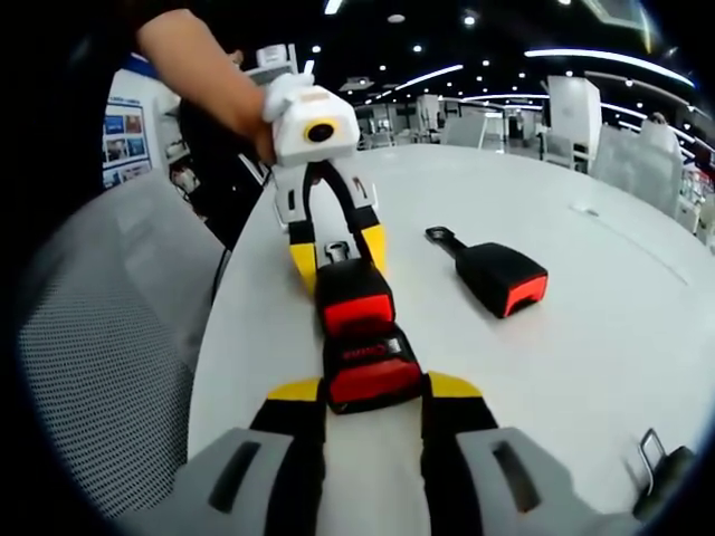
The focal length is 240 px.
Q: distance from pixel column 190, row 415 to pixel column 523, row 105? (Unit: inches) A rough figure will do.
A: That's roughly 277in.
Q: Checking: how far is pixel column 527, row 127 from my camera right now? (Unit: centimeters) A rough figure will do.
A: That's 401cm.
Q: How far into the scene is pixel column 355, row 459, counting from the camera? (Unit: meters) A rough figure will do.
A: Somewhere near 0.09m.
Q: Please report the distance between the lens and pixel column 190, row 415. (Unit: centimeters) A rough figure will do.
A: Roughly 11cm.
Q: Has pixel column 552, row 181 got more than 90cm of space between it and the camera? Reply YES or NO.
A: NO.
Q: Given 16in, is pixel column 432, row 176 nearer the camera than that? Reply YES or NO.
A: NO.
